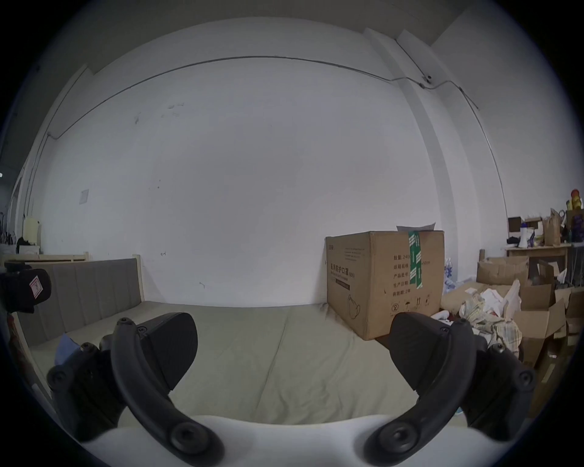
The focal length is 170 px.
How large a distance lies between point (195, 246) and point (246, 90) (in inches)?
60.42

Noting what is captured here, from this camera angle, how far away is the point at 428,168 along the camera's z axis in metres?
1.552

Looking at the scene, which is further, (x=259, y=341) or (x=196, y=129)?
(x=196, y=129)

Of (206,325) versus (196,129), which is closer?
(206,325)

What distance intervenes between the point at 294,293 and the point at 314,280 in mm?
178

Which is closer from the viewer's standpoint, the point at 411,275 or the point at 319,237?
the point at 411,275

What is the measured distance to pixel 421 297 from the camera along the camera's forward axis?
679 millimetres

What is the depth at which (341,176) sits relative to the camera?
4.394 feet

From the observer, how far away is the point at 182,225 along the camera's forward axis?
113.3 cm

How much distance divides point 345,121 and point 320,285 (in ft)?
5.001

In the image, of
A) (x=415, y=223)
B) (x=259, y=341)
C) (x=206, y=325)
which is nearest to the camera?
(x=259, y=341)

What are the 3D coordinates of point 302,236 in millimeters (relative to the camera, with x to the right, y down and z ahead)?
(75, 24, 1257)

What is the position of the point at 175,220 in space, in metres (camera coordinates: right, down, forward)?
(-0.886, -0.101, 1.127)

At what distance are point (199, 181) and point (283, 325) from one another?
116.7 centimetres

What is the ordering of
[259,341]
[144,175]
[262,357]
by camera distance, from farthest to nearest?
[144,175] → [259,341] → [262,357]

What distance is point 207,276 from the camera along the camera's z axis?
113.5 cm

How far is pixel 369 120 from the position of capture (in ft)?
4.763

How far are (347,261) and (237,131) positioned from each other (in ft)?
4.328

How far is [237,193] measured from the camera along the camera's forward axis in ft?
3.975

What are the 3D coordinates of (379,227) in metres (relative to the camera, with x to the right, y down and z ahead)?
(0.749, -0.053, 1.362)

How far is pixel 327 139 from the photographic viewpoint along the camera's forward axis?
135.1 centimetres

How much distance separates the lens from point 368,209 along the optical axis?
135.6 centimetres

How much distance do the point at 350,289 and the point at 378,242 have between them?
1.024 ft
